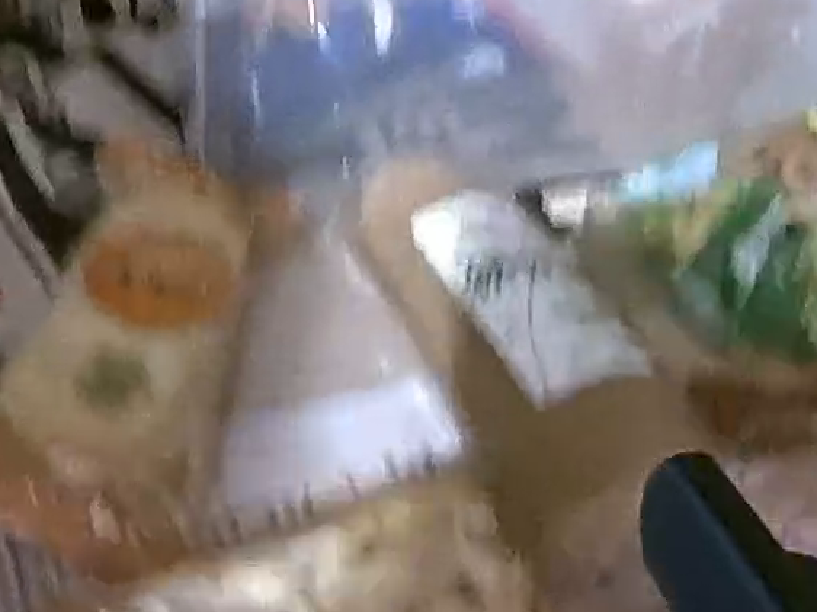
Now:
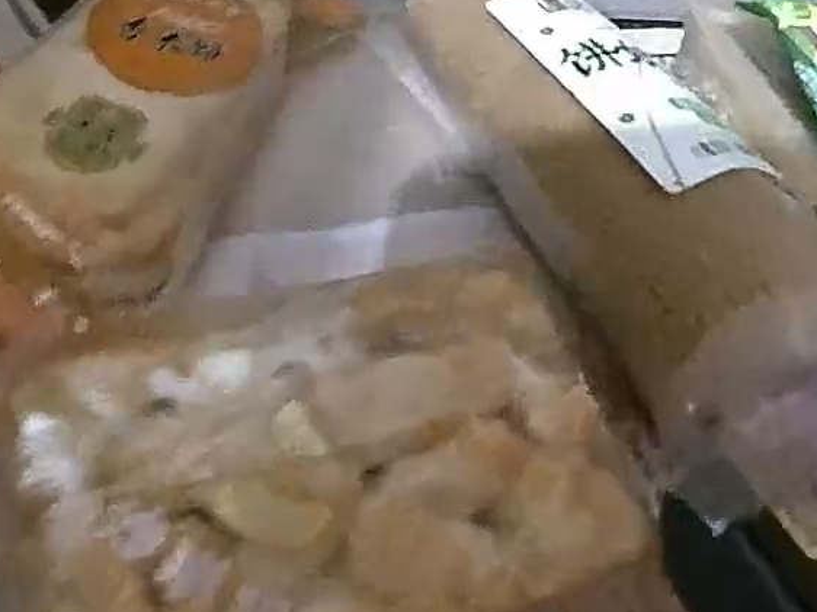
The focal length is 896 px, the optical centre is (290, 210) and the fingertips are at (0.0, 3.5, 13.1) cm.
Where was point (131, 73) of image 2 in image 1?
[130, 317]
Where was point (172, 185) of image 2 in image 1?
[178, 418]
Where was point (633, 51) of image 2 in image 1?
[531, 258]
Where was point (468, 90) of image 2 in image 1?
[398, 301]
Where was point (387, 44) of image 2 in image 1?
[335, 245]
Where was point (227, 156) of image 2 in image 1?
[217, 377]
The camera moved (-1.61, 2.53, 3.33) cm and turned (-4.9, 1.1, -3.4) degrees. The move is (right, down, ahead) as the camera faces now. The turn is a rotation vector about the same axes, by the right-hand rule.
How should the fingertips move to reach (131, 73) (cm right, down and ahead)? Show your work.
Match in image 1: (130, 317)
Lens distortion: small
With the camera's turn undone = (130, 317) rotated by (4.9, -1.1, 3.4) degrees = (109, 230)
Parallax in y = 230 - 73 = 157 px
Pixels from centre = 230 - 210 = 20 px
Depth = (focal length * move down - pixels from centre * move ahead) / parallax = (896 * 2.53 - 20 * 3.33) / 157 = (2266.88 - 66.6) / 157 = 2200.28 / 157 = 14.0 cm
Right of the camera = (x - centre x) * depth / focal length = (131 - 290) * 14.0 / 896 = -2.5 cm
Down from the camera = (y - centre y) * depth / focal length = (73 - 210) * 14.0 / 896 = -2.1 cm
From the fingertips = (right, down, depth) - fingertips = (-2.5, -2.1, 14.0) - (0.0, 3.5, 13.1) = (-2.5, -5.6, 0.9) cm
Between the fingers? no
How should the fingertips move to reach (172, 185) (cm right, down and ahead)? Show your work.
Match in image 1: (178, 418)
Lens distortion: small
With the camera's turn undone = (178, 418) rotated by (4.9, -1.1, 3.4) degrees = (153, 332)
Parallax in y = 332 - 185 = 147 px
Pixels from centre = 332 - 210 = 122 px
Depth = (focal length * move down - pixels from centre * move ahead) / parallax = (896 * 2.53 - 122 * 3.33) / 147 = (2266.88 - 406.26) / 147 = 1860.62 / 147 = 12.7 cm
Right of the camera = (x - centre x) * depth / focal length = (172 - 290) * 12.7 / 896 = -1.7 cm
Down from the camera = (y - centre y) * depth / focal length = (185 - 210) * 12.7 / 896 = -0.4 cm
From the fingertips = (right, down, depth) - fingertips = (-1.7, -0.4, 12.7) - (0.0, 3.5, 13.1) = (-1.7, -3.9, -0.4) cm
Between the fingers? no
